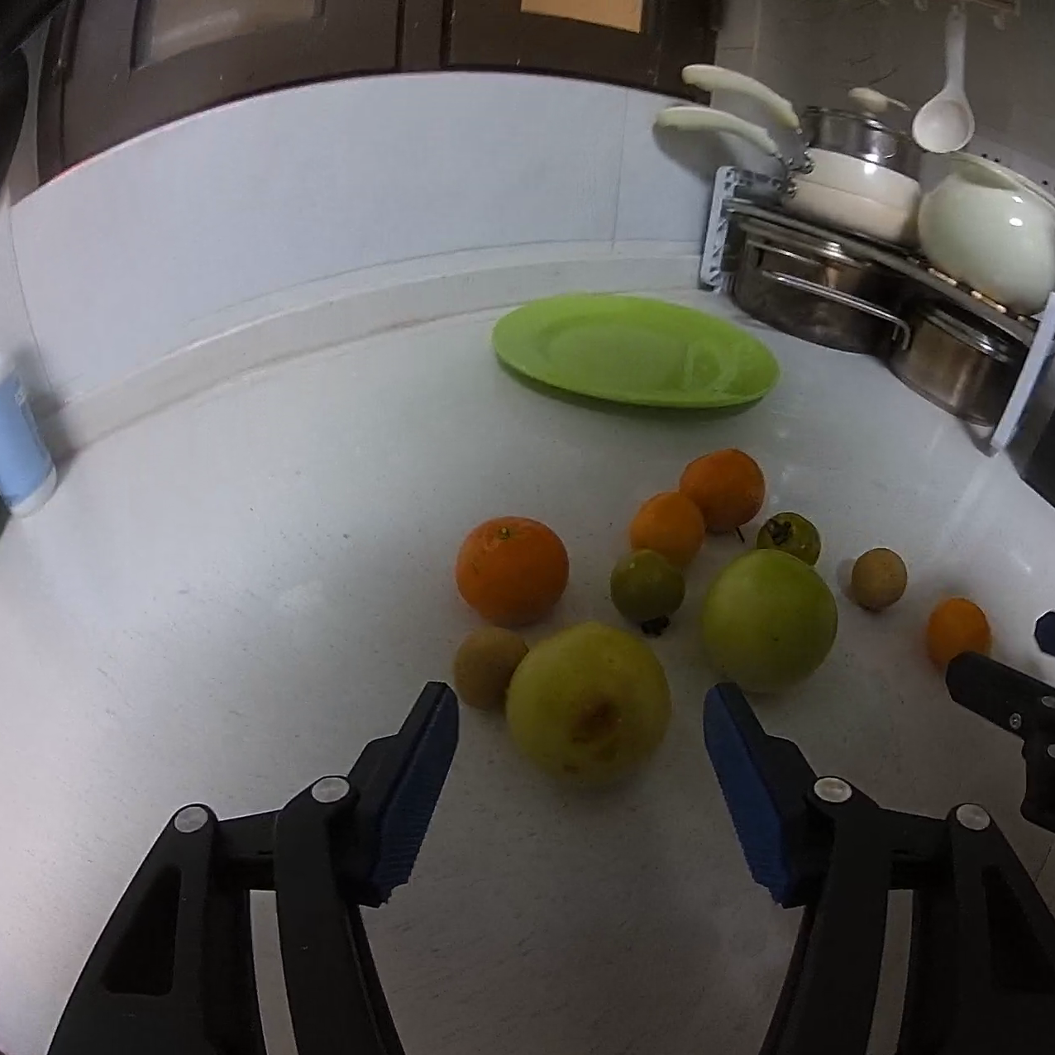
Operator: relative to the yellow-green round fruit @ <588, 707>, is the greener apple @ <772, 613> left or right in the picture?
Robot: right
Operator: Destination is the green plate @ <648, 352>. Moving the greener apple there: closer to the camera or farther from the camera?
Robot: farther
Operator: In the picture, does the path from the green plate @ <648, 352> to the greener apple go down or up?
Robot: down
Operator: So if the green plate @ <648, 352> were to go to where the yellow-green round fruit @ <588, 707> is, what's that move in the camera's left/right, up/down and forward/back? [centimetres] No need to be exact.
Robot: 5 left, 20 down and 25 back
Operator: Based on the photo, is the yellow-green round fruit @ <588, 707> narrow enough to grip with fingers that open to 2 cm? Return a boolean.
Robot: False
